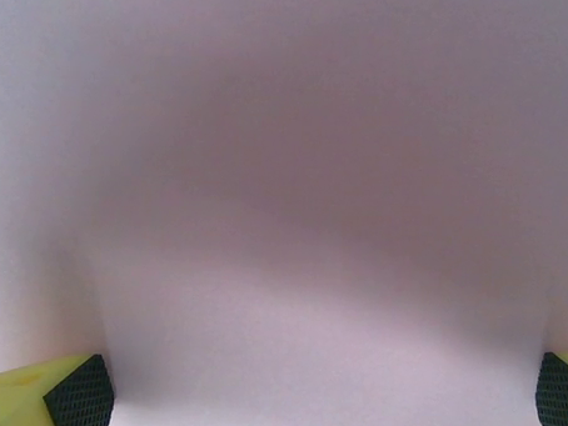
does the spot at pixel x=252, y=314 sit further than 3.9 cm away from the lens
Yes.
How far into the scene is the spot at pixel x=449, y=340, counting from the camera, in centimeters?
8.9 cm.
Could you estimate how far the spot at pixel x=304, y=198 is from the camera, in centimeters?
8.2 cm.
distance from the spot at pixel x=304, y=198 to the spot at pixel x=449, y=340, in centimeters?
3.8 cm.
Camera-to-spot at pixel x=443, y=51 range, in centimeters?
7.2 cm.
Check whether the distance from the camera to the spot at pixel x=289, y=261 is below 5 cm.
No.
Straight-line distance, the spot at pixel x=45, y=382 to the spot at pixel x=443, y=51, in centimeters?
8.0 cm.
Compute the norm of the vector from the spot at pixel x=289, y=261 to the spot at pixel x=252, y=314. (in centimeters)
1.2 cm.
